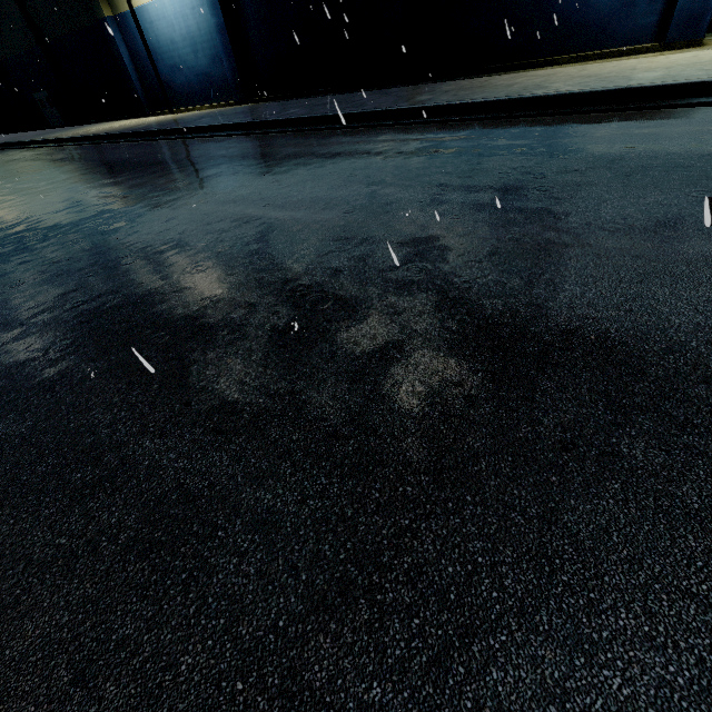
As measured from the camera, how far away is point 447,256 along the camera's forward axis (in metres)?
2.90

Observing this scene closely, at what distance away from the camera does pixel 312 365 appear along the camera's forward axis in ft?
6.85

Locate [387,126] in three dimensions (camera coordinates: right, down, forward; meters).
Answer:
(0.73, -5.29, 8.20)

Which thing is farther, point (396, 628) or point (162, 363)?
point (162, 363)

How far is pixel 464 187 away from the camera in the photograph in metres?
4.16

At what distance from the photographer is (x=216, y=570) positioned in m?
1.29

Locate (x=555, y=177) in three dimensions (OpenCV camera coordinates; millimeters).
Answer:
(2238, -2001, 3990)

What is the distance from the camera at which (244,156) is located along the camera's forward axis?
784 cm

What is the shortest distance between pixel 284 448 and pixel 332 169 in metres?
5.35

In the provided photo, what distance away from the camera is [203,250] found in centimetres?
376

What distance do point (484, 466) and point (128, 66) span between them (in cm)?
3338

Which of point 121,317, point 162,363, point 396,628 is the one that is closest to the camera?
point 396,628

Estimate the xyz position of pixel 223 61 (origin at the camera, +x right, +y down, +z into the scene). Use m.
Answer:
(-7.56, -16.72, 20.23)

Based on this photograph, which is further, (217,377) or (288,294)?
(288,294)

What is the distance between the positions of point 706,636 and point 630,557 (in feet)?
0.73

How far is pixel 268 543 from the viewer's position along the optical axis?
133cm

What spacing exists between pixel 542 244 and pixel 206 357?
2663 millimetres

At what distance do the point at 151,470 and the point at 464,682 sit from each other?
1.48 metres

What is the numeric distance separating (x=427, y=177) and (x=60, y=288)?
4.36 m

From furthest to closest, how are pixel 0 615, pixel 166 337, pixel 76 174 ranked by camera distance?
pixel 76 174
pixel 166 337
pixel 0 615

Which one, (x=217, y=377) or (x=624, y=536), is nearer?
(x=624, y=536)

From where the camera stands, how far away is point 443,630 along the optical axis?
1067 mm

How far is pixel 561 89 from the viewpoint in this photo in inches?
280
